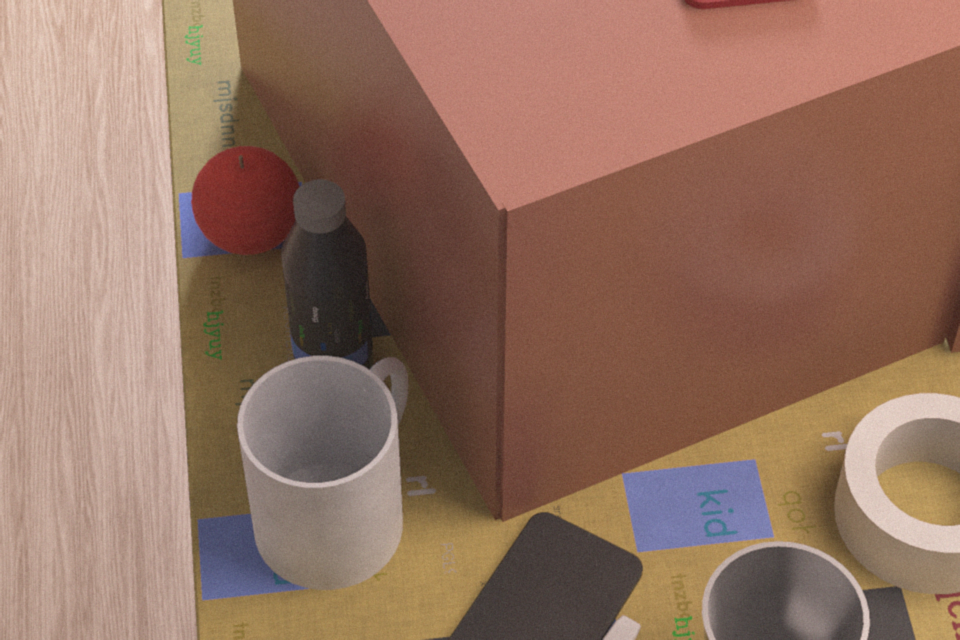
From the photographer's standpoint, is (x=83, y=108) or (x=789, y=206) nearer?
(x=789, y=206)

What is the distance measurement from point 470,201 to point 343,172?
256 millimetres

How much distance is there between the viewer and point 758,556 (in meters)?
1.184

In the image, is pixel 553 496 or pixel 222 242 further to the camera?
pixel 222 242

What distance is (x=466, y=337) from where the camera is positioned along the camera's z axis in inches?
48.32

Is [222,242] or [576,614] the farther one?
[222,242]

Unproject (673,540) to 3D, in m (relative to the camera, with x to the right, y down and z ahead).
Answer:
(0.116, 0.133, 1.309)

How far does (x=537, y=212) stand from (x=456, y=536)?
28.8cm

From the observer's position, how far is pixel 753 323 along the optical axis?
1272 mm

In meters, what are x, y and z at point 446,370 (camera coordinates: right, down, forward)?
(-0.020, 0.030, 1.298)

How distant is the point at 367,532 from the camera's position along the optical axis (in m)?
1.253

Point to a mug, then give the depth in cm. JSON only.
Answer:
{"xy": [321, 444], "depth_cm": 132.0}

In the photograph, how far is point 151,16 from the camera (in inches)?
99.51

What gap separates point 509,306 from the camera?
114.5cm

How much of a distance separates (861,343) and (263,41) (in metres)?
0.440

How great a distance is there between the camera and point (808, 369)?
1.344 m

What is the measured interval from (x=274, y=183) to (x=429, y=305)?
176mm

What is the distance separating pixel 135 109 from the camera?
2.440 meters
